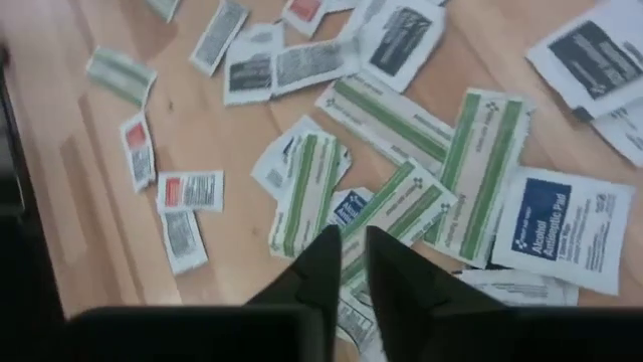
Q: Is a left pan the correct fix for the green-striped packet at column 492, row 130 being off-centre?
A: no
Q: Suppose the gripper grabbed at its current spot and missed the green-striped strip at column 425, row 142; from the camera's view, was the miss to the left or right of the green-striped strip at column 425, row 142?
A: left
